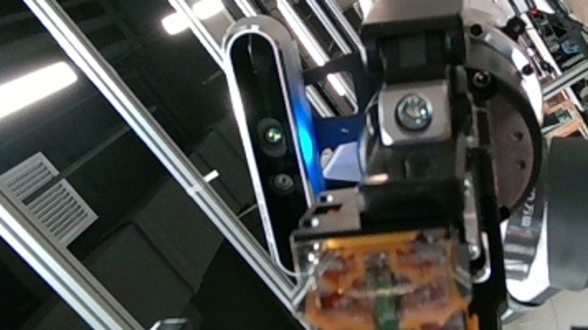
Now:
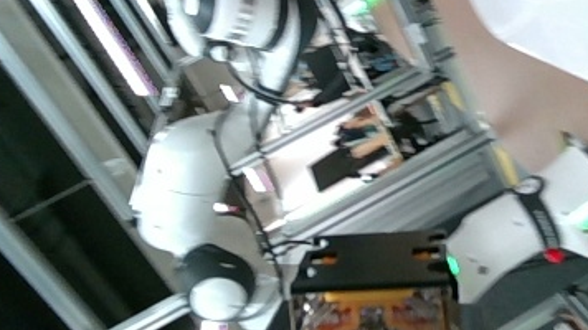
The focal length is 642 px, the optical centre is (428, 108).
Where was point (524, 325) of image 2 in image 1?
out of view
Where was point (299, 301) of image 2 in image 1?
on the gripper
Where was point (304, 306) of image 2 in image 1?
on the gripper
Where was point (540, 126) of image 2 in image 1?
out of view
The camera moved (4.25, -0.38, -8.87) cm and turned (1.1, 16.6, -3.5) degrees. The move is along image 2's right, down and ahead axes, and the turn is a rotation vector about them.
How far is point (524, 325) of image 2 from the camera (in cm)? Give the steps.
Match in image 1: out of view, so can't triangulate
Estimated depth: about 202.5 cm
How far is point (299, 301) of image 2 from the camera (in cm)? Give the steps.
Match in image 1: it moves with the camera, so can't triangulate
Estimated depth: about 14.2 cm
